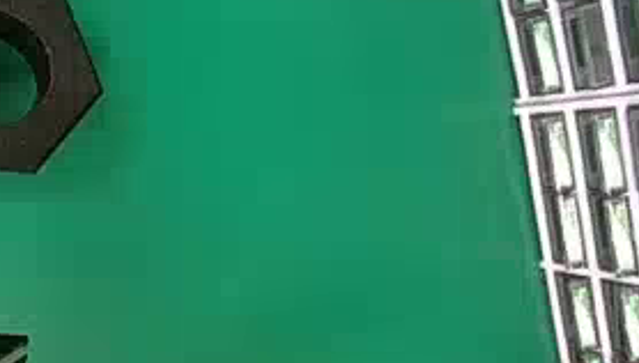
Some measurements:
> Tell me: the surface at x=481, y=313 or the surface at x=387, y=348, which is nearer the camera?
the surface at x=387, y=348
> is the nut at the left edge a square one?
No, it's hexagonal.
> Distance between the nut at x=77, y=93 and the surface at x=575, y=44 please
0.413 m
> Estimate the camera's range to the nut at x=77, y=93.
0.213 m
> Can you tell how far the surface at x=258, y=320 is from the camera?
0.334 m
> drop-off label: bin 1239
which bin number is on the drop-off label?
Bin 1239
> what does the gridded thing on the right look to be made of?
Looks like plastic or painted metal
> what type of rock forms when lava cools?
Igneous rock
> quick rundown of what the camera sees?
A mostly empty green surface fills the middle of the view. A dark nut is cut off at the upper left, and a pale gridded structure with rectangular openings runs down the right side. A bit of something dark pokes in at the bottom left corner.
